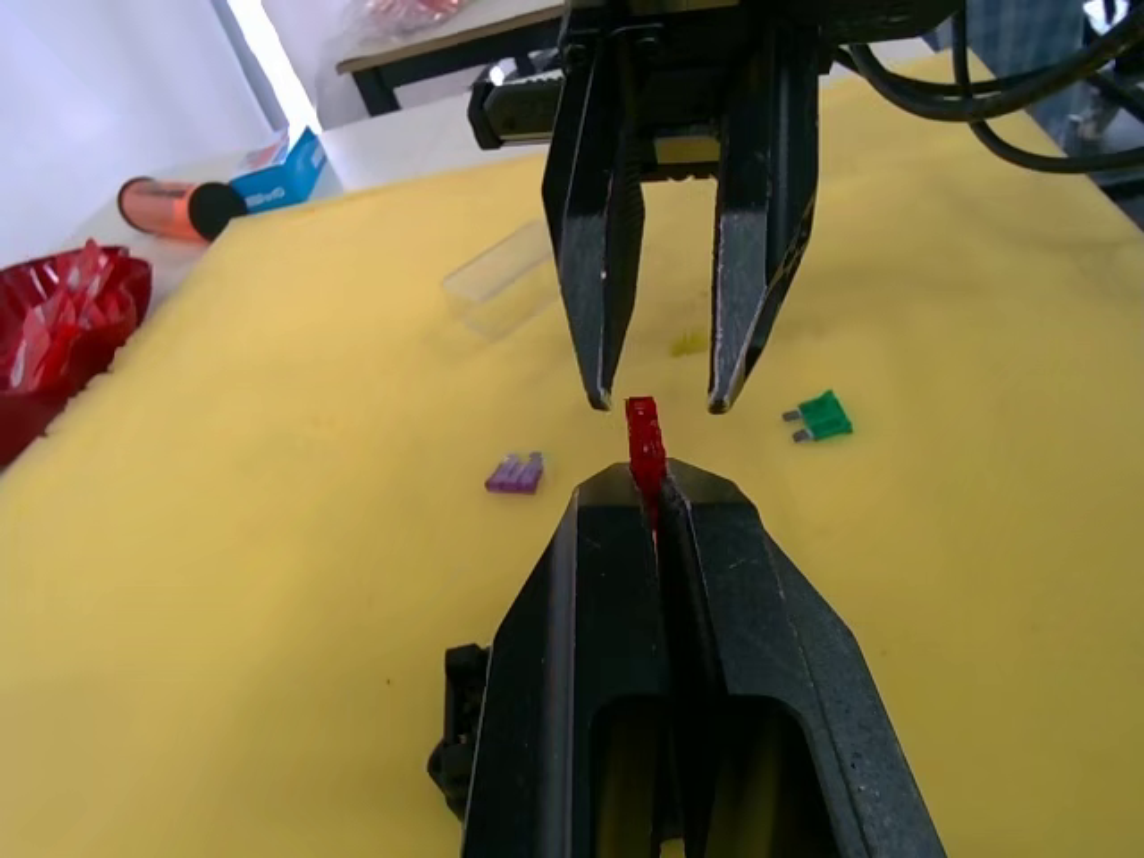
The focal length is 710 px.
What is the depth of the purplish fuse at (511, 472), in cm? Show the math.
Actual size ≈ 1.8 cm
Edge pixels: (494, 472), (542, 472)
Size in the image = 542 − 494 = 48 px
Distance = focal length × actual size / size in the image = 710 × 1.8 / 48 = 26.6 cm
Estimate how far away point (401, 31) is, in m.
1.17
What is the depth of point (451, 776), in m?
0.15
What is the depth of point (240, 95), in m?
1.08
